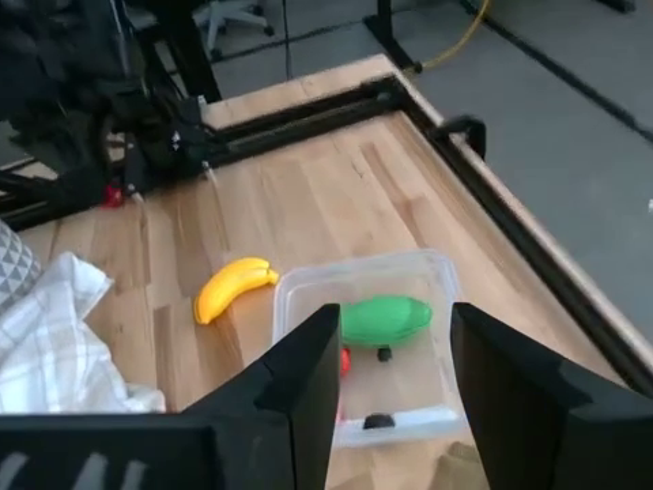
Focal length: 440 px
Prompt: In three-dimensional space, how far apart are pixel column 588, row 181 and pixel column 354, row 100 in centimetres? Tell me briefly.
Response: I get 137 centimetres.

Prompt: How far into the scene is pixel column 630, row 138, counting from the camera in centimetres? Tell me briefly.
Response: Depth: 179 centimetres.

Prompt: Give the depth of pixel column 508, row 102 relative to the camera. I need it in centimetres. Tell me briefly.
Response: Maybe 209 centimetres.

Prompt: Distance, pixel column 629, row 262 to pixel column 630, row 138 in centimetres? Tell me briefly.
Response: Somewhere around 70 centimetres.

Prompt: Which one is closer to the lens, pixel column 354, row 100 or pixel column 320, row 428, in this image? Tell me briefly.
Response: Pixel column 320, row 428 is closest.

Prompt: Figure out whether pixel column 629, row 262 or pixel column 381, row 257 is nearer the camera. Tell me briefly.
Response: That would be pixel column 381, row 257.

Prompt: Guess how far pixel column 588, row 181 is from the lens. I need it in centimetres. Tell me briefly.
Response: About 166 centimetres from the camera.

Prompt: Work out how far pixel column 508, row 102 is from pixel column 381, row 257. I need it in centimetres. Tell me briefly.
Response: They're about 198 centimetres apart.

